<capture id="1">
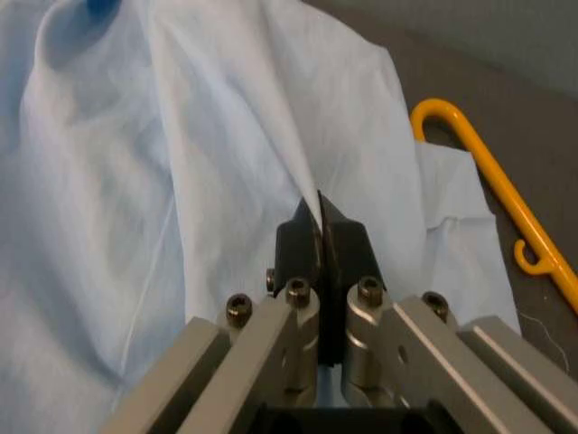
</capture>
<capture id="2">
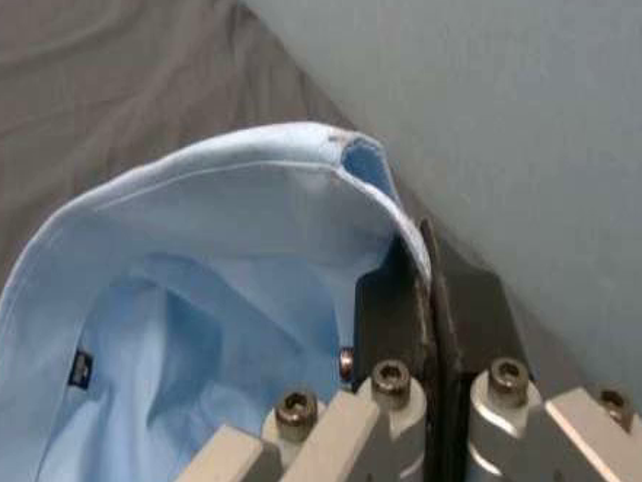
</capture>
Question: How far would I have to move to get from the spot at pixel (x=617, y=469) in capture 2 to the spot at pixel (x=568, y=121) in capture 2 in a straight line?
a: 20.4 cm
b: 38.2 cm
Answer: b

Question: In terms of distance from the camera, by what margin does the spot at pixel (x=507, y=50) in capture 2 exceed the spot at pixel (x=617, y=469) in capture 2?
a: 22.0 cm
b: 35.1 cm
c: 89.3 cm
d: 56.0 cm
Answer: b

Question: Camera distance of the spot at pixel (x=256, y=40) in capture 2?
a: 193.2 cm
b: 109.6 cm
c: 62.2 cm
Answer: c

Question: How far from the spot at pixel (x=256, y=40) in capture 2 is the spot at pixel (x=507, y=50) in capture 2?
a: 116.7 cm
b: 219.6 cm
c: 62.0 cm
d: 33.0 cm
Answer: d

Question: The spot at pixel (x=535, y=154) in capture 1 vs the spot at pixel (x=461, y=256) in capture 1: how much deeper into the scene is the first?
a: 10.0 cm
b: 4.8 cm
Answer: b

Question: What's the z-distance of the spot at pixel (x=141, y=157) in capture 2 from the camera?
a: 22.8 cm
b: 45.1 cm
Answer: b

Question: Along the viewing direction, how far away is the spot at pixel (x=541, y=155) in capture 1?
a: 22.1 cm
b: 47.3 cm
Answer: a

